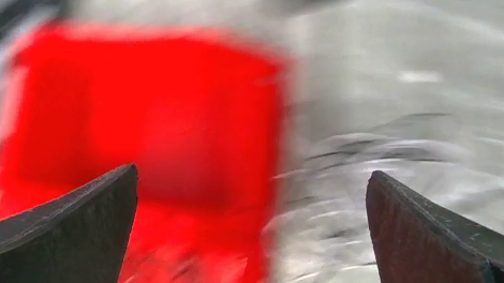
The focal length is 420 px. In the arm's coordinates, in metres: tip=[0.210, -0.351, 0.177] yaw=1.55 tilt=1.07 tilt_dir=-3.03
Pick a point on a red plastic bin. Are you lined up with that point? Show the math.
Red plastic bin: at (184, 104)
Spot straight below the gripper: (312, 190)
Offset right in the image ~ -0.100 m
Offset up in the image ~ 0.067 m
Image right, in the arm's axes = (cos(yaw), sin(yaw)) = (cos(1.55), sin(1.55)) = (0.021, 1.000)
Image up, in the arm's axes = (-sin(yaw), cos(yaw)) = (-1.000, 0.021)
Move = offset right * image right + offset up * image up = -0.100 * (0.021, 1.000) + 0.067 * (-1.000, 0.021) = (-0.069, -0.099) m
Goal = tip + move = (0.210, -0.351) + (-0.069, -0.099) = (0.141, -0.450) m
Length of the move = sqrt((-0.069)**2 + (-0.099)**2) = 0.121 m
Lined up (within 0.02 m)? 0.121 >= 0.02, so no
